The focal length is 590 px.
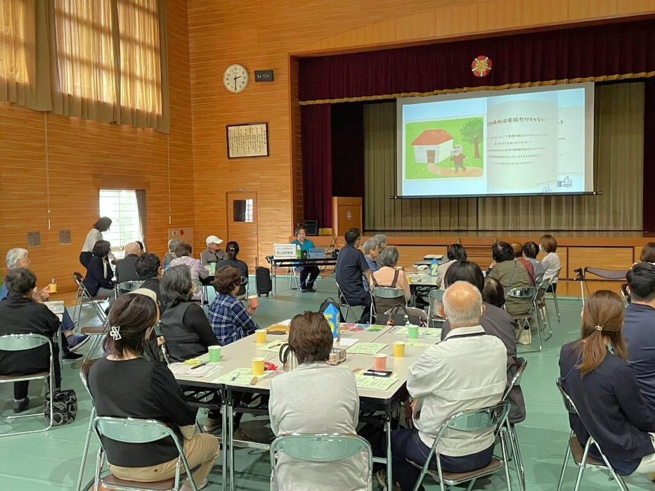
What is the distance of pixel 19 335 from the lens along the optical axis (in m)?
4.03

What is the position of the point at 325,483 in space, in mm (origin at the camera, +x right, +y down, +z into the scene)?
(-9, 937, 2332)

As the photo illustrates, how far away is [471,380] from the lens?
2.61 metres

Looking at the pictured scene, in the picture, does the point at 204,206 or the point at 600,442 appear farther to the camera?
the point at 204,206

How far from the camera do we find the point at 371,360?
11.1 ft

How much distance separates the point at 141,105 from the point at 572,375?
1174 cm

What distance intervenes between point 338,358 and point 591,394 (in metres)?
1.32

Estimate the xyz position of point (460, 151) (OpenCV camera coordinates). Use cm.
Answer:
(296, -209, 1316)

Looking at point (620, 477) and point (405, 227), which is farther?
point (405, 227)

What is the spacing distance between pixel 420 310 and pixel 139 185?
9482mm

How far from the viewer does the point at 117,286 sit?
23.4 feet

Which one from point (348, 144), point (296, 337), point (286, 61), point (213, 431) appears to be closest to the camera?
point (296, 337)

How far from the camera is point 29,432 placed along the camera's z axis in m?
4.21

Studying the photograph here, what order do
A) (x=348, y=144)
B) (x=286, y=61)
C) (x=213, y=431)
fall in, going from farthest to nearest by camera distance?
1. (x=348, y=144)
2. (x=286, y=61)
3. (x=213, y=431)

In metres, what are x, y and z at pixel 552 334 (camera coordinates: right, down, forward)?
(2.63, 1.04, 6.94)

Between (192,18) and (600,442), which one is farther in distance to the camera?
(192,18)

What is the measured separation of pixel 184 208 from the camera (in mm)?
14141

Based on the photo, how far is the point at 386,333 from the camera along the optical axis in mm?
4094

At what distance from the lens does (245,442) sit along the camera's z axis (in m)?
3.07

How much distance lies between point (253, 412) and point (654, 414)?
1.96 m

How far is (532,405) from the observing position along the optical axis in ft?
15.1

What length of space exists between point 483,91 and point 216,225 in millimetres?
6845

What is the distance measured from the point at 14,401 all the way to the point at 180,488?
9.08 feet
